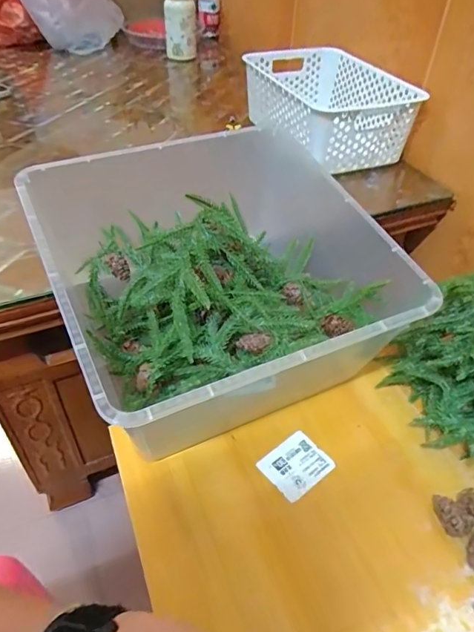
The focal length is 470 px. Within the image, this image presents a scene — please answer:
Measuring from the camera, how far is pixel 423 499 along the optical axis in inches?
16.11

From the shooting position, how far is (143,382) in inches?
16.84

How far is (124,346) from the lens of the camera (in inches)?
18.70

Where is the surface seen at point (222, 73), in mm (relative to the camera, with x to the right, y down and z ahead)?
(-42, -716, 1398)

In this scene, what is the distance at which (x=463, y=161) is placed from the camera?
78.5 centimetres

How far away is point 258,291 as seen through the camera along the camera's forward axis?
424 mm

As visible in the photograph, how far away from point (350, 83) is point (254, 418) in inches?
31.13

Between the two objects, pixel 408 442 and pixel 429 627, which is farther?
pixel 408 442

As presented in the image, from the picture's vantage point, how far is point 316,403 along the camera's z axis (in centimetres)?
48.1

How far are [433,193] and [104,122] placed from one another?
69.3 centimetres

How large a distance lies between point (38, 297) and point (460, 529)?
1.611 ft

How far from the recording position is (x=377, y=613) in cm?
34.6

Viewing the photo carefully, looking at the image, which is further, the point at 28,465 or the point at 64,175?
the point at 28,465

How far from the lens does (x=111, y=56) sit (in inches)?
54.71

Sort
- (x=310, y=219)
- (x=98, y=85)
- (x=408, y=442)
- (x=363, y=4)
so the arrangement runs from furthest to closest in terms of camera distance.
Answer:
(x=363, y=4), (x=98, y=85), (x=310, y=219), (x=408, y=442)

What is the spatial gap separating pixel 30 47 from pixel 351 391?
1.494 metres

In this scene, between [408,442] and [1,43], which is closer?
[408,442]

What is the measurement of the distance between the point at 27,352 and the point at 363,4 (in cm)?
131.3

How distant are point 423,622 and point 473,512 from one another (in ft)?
0.327

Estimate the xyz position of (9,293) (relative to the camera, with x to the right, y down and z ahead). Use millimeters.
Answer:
(-266, -26, 546)

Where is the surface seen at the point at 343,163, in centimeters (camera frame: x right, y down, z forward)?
(17.9, -25.7, 79.8)

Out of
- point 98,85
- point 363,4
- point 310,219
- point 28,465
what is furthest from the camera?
point 363,4

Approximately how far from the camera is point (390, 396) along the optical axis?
49.5 centimetres
